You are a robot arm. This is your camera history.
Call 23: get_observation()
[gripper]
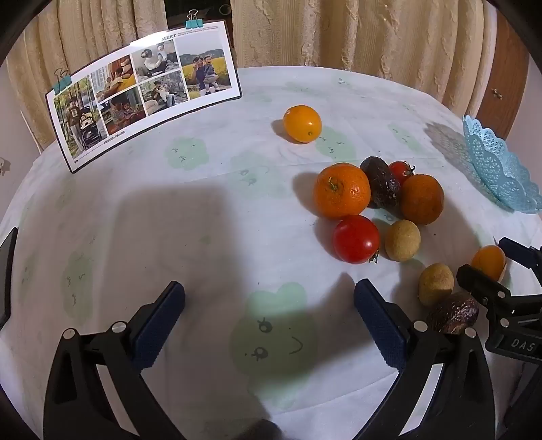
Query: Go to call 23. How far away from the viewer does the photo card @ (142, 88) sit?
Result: Around 8.0 inches
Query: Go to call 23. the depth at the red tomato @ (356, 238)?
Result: Around 4.3 inches
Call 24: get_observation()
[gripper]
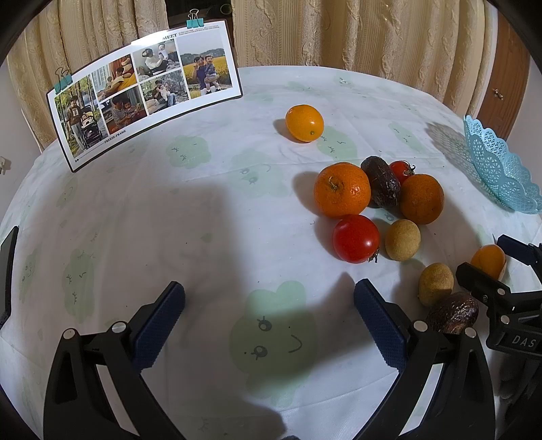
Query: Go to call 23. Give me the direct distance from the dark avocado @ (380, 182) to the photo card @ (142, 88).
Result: Around 12.1 inches
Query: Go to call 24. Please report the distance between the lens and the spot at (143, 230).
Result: Around 5.5 inches
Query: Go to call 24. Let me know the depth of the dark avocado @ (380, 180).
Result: Around 4.9 inches
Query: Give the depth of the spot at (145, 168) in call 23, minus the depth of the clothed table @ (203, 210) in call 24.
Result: 1.5 inches
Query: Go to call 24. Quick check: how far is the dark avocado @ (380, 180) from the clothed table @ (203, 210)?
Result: Around 5.0 inches
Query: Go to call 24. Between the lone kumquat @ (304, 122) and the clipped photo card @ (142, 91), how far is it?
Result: Around 9.0 inches
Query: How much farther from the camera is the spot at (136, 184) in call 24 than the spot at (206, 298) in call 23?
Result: 2.4 inches
